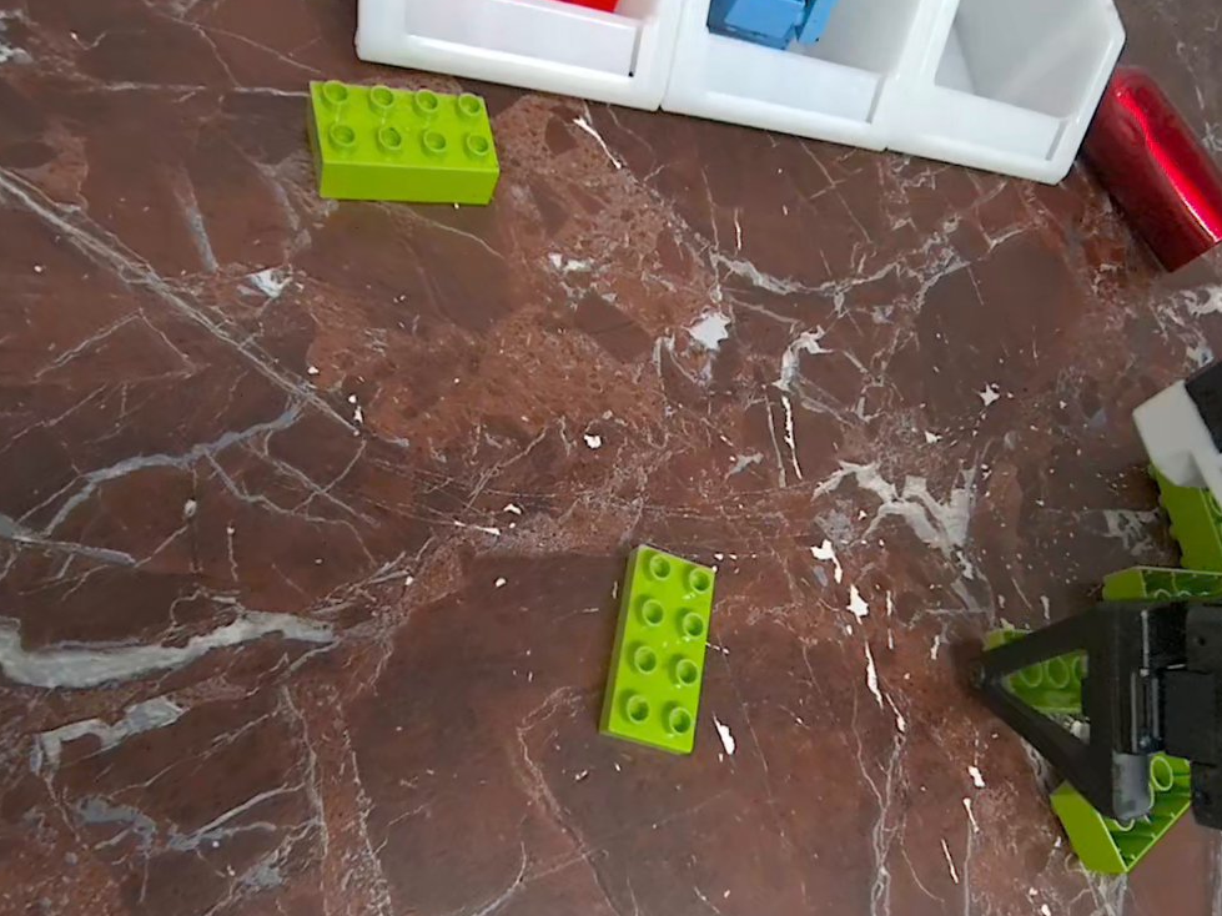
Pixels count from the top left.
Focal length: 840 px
In a camera coordinate system whose z axis points into the scene, would the red bottle at 1142,150 sit at a lower z than the lime green lego at 401,145? No
Counting objects from the left edge of the photo, would the lime green lego at 401,145 be counted before the red bottle at 1142,150? Yes
Measuring horizontal pixel position from the image's left edge, is the green brick at 1208,555 farther from that edge than the lime green lego at 401,145? Yes
If the image centre were the origin and the x-axis pointed left, would the green brick at 1208,555's x value be positive or negative? Negative
After exchanging the two side halves of this picture, would the left half contain the red bottle at 1142,150? Yes
